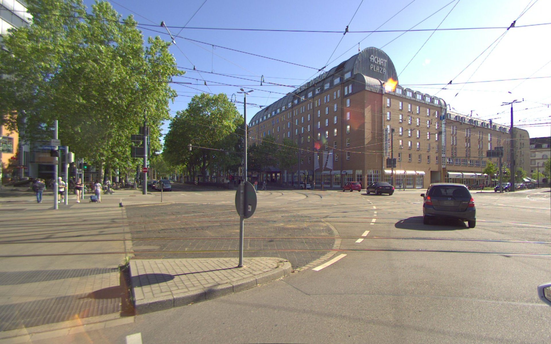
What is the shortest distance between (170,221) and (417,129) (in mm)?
68867

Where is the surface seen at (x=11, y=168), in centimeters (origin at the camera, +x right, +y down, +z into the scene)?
(-5543, -122, 5896)

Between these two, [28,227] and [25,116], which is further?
[25,116]

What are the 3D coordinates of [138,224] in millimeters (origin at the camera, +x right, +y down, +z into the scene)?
(-4863, 1685, 9864)

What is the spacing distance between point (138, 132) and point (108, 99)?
219 inches

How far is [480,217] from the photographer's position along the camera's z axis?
39.4ft

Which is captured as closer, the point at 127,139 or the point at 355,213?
the point at 355,213

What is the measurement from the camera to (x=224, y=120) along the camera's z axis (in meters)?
51.6

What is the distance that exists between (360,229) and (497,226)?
513 cm

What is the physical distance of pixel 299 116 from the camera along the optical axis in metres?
79.3

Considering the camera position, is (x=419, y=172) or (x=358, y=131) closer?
(x=358, y=131)

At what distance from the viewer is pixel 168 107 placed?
34.5 m

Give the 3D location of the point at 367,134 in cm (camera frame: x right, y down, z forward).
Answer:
(1832, -770, 5743)

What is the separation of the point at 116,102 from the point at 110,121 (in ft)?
13.6

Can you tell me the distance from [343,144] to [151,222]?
5600 cm

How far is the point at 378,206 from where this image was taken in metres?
16.5

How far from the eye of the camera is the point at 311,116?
73415mm

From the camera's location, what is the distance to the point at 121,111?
1318 inches

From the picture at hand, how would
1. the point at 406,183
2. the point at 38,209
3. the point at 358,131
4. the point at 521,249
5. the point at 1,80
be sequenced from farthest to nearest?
the point at 406,183 > the point at 358,131 > the point at 1,80 > the point at 38,209 > the point at 521,249

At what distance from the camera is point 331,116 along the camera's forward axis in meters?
65.9

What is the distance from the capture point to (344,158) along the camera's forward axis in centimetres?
6174

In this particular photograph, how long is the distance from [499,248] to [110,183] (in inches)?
1877

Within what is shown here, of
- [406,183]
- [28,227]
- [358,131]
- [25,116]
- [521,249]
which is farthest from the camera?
[406,183]
